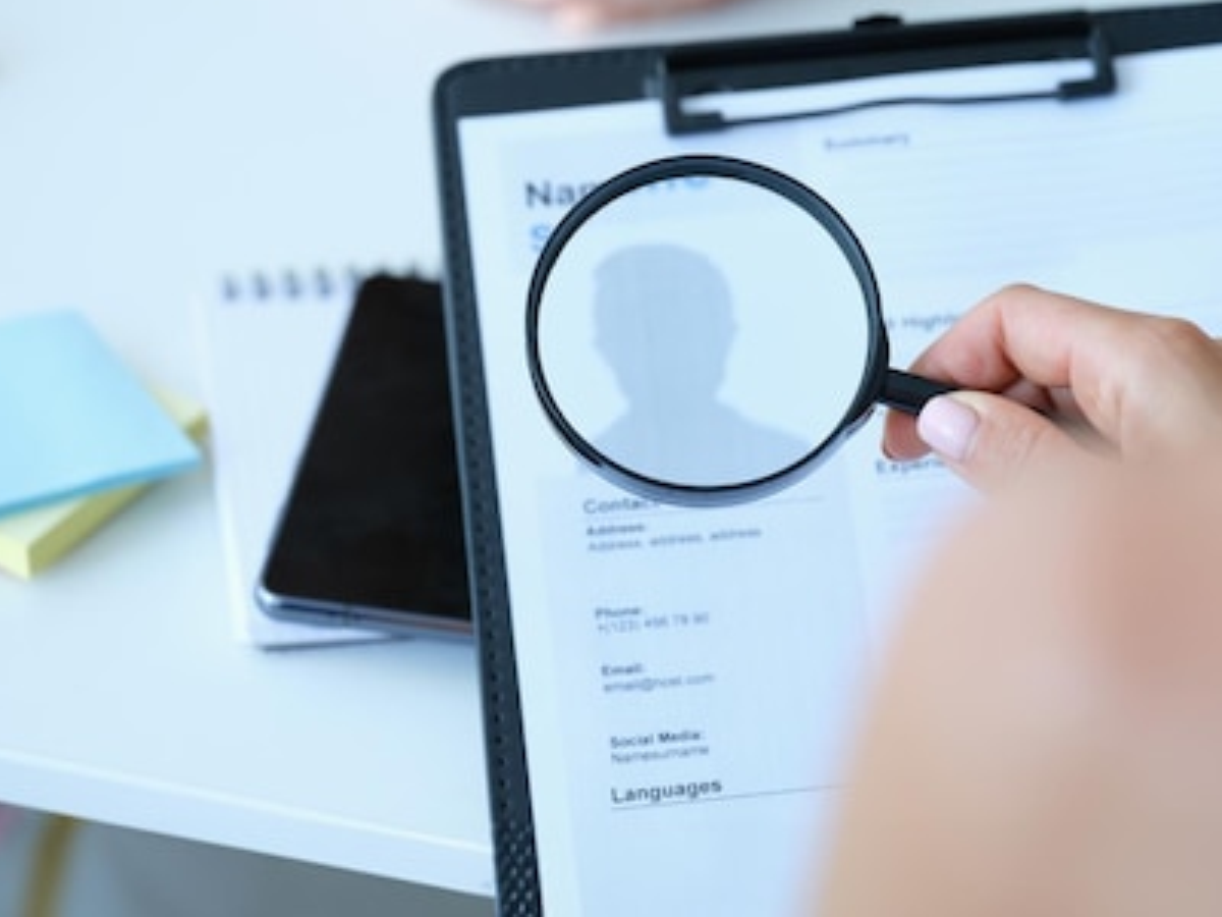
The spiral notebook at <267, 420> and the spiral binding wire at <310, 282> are 5.4 cm apart.
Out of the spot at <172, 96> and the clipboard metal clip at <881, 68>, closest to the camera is the clipboard metal clip at <881, 68>.
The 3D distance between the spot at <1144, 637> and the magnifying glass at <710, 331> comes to 26.3 cm.
